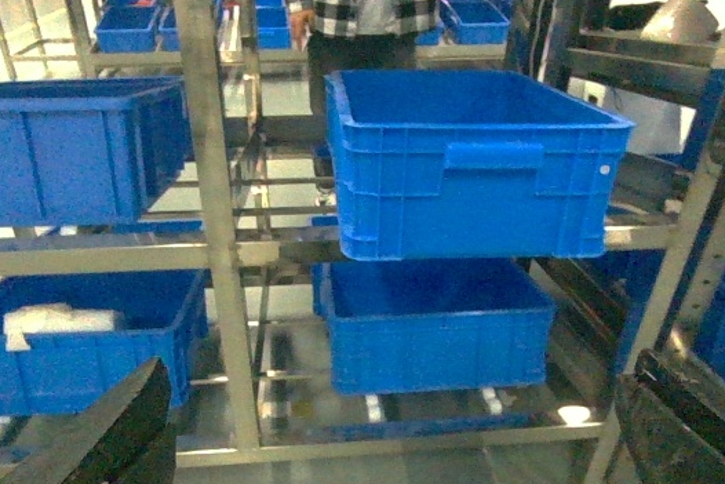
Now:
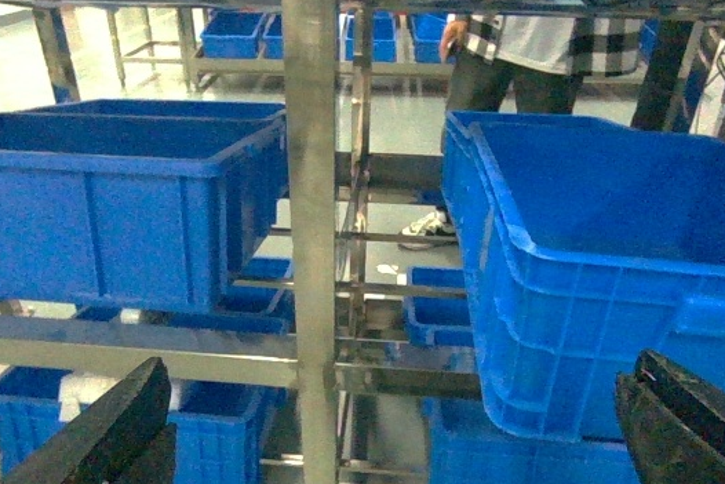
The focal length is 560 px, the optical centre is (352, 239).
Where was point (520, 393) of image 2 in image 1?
[360, 230]
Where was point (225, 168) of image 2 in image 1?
[137, 105]
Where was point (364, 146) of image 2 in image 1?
[258, 111]
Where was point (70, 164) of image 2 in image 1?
[7, 106]
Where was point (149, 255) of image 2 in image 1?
[80, 177]
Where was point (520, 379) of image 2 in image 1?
[358, 220]
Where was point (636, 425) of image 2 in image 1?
on the gripper
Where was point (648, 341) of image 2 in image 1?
[433, 182]
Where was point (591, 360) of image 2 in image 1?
[401, 198]
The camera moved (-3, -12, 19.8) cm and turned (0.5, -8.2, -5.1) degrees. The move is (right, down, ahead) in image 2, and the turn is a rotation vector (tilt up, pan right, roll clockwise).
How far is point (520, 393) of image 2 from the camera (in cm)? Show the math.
In image 1: (360, 230)
Lens distortion: small
With the camera's turn undone = (360, 230) rotated by (-0.5, 8.2, 5.1) degrees = (441, 239)
Shift in y = 239 - 393 = -154 px
Pixels from centre = 239 - 239 = 0 px
Depth = (focal length * move down - pixels from centre * move ahead) / shift = (560 * (-12) - 0 * 19.8) / (-154) = (-6720 - 0) / (-154) = -6720 / (-154) = 43.6 cm
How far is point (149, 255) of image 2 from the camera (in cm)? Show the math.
In image 1: (80, 177)
Lens distortion: small
With the camera's turn undone = (80, 177) rotated by (-0.5, 8.2, 5.1) degrees = (179, 166)
Shift in y = 166 - 255 = -89 px
Pixels from centre = 166 - 239 = -73 px
Depth = (focal length * move down - pixels from centre * move ahead) / shift = (560 * (-12) - (-73) * 19.8) / (-89) = (-6720 - (-1445.4)) / (-89) = -5274.6 / (-89) = 59.3 cm
